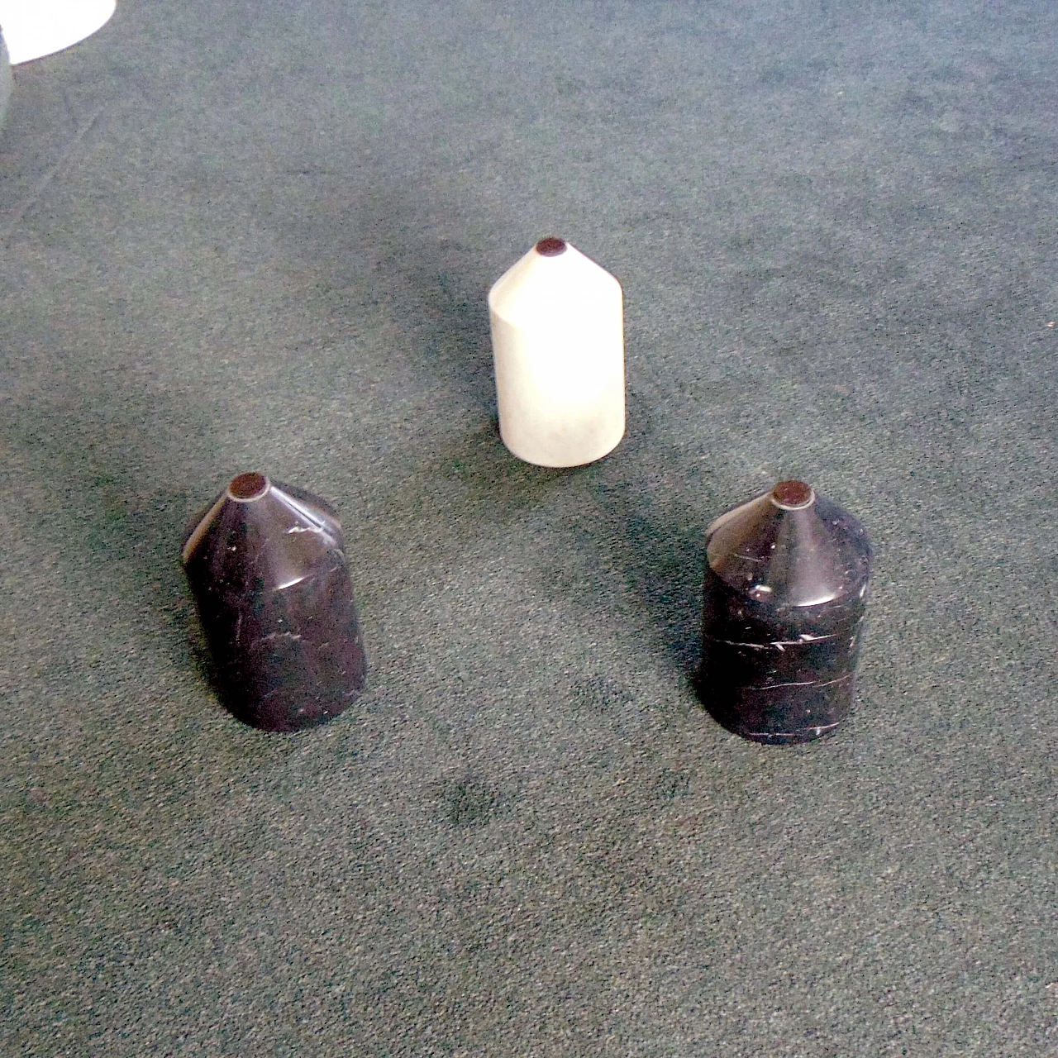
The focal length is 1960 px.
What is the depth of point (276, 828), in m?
1.388
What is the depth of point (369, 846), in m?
1.373
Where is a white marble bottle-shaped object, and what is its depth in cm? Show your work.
Location: (559, 357)
Endpoints: (552, 238), (565, 464)
Span in pixels = √((565 − 552)² + (464 − 238)²) = 226 px
Physical span ≈ 18.2 cm
Depth = focal length × physical span / span in pixels = 1960 × 18.2 / 226 = 157.8 cm
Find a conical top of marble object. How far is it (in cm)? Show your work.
Location: (790, 547)
Endpoints: (706, 539), (869, 555)
Span in pixels = √((869 − 706)² + (555 − 539)²) = 164 px
Physical span ≈ 11.0 cm
Depth = focal length × physical span / span in pixels = 1960 × 11.0 / 164 = 131.5 cm
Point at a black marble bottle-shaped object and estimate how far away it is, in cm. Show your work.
Location: (782, 615)
Endpoints: (771, 741), (794, 482)
Span in pixels = √((794 − 771)² + (741 − 482)²) = 260 px
Physical span ≈ 17.8 cm
Depth = focal length × physical span / span in pixels = 1960 × 17.8 / 260 = 134.2 cm
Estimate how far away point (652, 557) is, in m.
1.567
